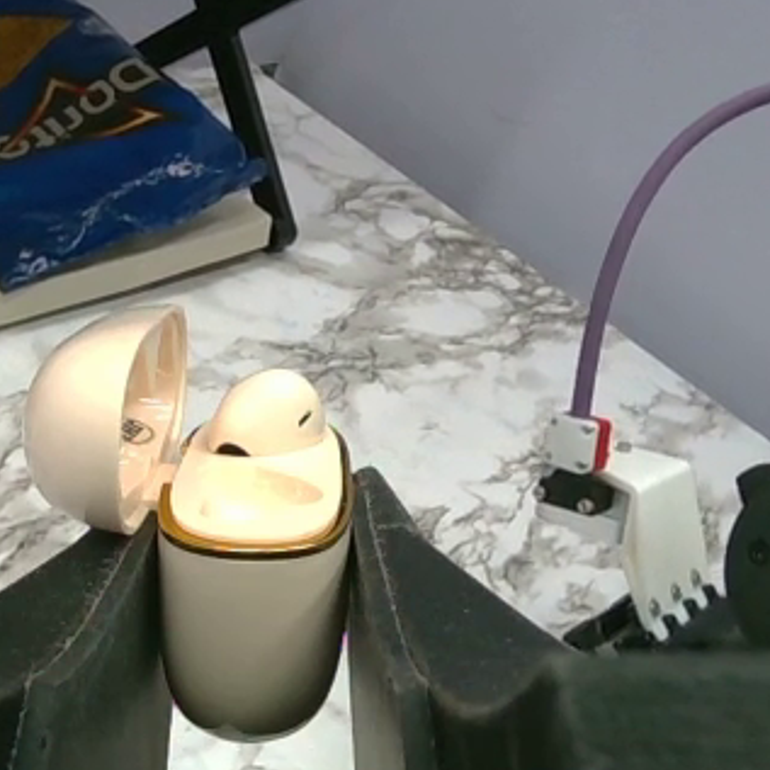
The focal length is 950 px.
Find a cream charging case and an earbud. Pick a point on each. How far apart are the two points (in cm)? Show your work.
Cream charging case: pixel (253, 528), depth ≈ 10.6 cm
Earbud: pixel (268, 414), depth ≈ 12.9 cm
Gap across the image ≈ 1.2 cm
Depth gap = 12.9 - 10.6 = 2.3 cm
Distance = sqrt(gap across the image^2 + depth gap^2) = sqrt(1.2^2 + 2.3^2) = 2.6 cm
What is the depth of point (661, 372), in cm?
72.4
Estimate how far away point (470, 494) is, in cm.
54.7
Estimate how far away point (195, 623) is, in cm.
10.6
